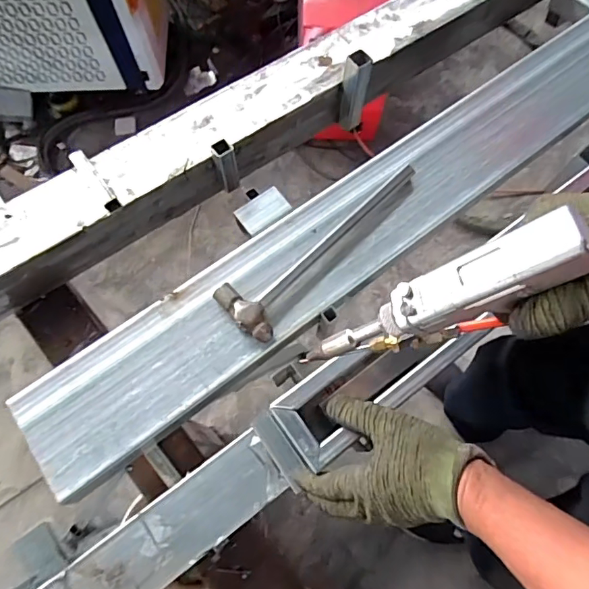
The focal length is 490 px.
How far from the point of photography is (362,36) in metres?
0.773

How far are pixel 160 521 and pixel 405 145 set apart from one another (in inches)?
24.22

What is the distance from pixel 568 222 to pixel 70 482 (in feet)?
1.939

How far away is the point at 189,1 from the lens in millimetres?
1630

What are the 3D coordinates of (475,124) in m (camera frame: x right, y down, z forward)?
(0.298, -0.282, 0.773)

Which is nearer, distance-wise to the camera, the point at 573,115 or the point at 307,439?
the point at 307,439

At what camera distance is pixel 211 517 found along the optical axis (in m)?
0.574

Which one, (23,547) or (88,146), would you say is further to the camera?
(88,146)

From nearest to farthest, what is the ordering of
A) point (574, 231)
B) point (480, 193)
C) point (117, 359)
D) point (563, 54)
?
point (574, 231)
point (117, 359)
point (480, 193)
point (563, 54)

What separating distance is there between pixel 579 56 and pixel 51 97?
144.6 cm

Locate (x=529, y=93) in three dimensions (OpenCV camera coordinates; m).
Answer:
(0.402, -0.344, 0.793)

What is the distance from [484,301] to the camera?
32.0 centimetres

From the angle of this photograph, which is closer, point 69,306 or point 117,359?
point 117,359

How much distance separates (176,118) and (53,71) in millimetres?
949

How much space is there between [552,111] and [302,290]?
1.756 feet

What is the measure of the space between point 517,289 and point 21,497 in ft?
4.346

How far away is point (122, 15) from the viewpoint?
1272 millimetres

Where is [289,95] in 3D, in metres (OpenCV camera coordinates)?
(-0.007, -0.315, 0.743)

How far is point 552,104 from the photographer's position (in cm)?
79.2

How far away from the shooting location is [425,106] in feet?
5.406

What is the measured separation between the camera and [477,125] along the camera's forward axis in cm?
77.2

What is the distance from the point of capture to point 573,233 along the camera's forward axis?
27.5cm

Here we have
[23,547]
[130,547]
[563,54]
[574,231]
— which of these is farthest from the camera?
[23,547]
